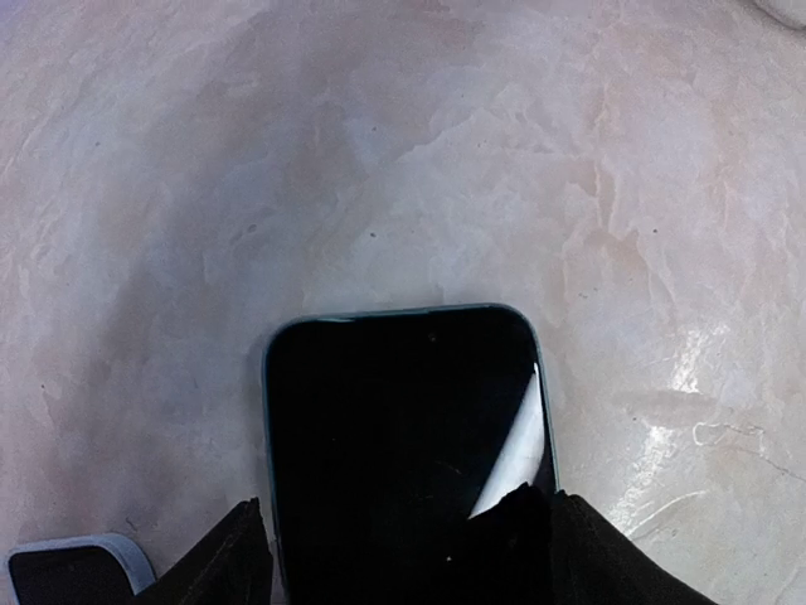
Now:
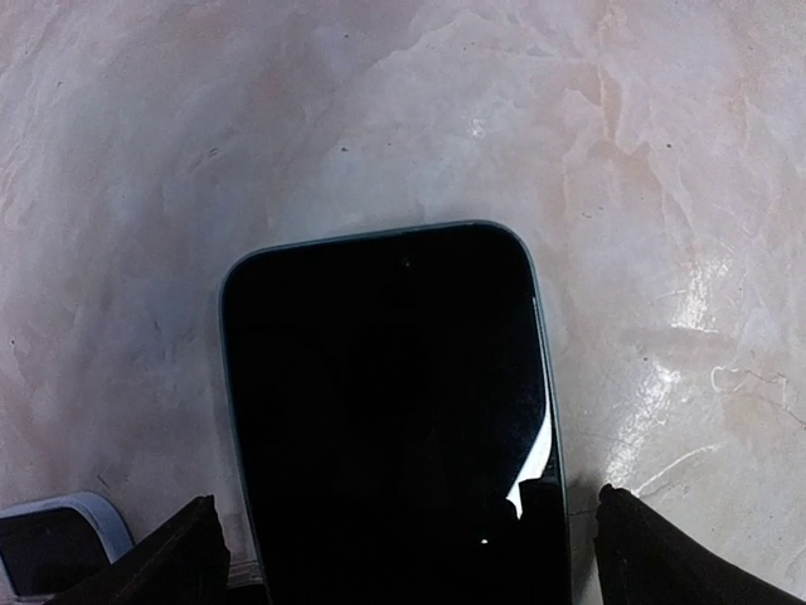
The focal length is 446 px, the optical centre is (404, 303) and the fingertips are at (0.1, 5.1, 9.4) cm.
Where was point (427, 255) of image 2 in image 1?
[449, 331]
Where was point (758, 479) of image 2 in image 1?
[741, 521]
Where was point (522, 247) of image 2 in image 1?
[528, 326]
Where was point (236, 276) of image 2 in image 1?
[277, 342]
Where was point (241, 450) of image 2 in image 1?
[276, 496]
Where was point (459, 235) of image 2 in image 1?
[476, 315]
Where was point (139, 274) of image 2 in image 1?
[178, 334]
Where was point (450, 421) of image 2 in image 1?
[466, 473]
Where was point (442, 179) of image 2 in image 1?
[459, 264]
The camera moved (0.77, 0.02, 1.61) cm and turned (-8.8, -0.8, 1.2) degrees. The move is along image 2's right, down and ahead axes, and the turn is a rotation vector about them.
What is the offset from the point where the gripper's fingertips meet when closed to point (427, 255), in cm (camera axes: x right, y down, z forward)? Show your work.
In image 1: (449, 331)
Lens distortion: small
Without the rotation = (449, 331) rotated by (8.8, 0.8, -1.2) degrees = (455, 261)
Parallax in x = 455 − 427 = 28 px
Pixels from centre = 455 − 404 = 51 px
Depth = (focal length × move right − pixels from centre × move ahead) / parallax = (446 × 0.77 − 51 × 1.61) / 28 = (343.42 − 82.11) / 28 = 261.31 / 28 = 9.3 cm
Right of the camera = (x − centre x) × depth / focal length = (427 − 404) × 9.3 / 446 = 0.5 cm
Down from the camera = (y − centre y) × depth / focal length = (255 − 303) × 9.3 / 446 = -1.0 cm
Offset = (right, down, depth) − fingertips = (0.5, -1.0, 9.3) − (0.1, 5.1, 9.4) = (0.4, -6.1, -0.1) cm
Between the fingers? no
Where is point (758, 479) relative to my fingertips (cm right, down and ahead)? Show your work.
In image 1: (741, 521)
Lens distortion: too large to triangulate
Estimated depth ≈ 9.2 cm
Right of the camera ≈ 10.2 cm
Down from the camera ≈ 5.1 cm
Offset = (right, down, depth) − fingertips = (10.2, 5.1, 9.2) − (0.1, 5.1, 9.4) = (10.1, 0.0, -0.2) cm
Between the fingers? no
